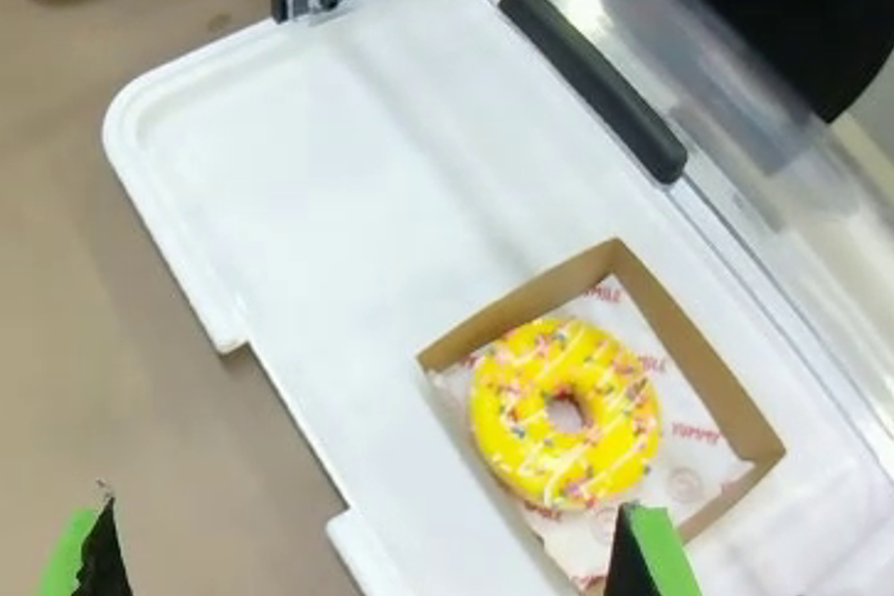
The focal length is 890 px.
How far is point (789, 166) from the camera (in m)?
0.29
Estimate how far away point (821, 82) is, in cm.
62.1
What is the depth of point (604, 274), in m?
0.45
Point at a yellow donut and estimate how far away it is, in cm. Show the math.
Pixel: (547, 360)
Opposite edges: (528, 323), (599, 499)
Size in the image = sqrt((599 - 528)^2 + (499 - 323)^2) = 190 px
Actual size ≈ 9.0 cm
Distance from the camera = focal length * actual size / size in the image = 890 * 9.0 / 190 = 42.2 cm
